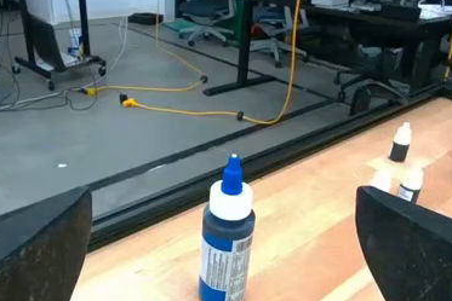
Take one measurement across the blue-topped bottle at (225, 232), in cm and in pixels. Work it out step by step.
Real size ≈ 3.2 cm
Opposite edges: (203, 229), (252, 236)
Size in pixels = sqrt((252 - 203)^2 + (236 - 229)^2) = 49 px
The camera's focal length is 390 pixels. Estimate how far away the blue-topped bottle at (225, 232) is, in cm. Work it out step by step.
Depth = focal length * real size / size in pixels = 390 * 3.2 / 49 = 25.5 cm
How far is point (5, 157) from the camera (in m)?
2.035
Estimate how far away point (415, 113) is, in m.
0.628
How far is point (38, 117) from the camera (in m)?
2.472
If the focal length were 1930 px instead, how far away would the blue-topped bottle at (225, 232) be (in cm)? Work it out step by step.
Depth = focal length * real size / size in pixels = 1930 * 3.2 / 49 = 126.0 cm
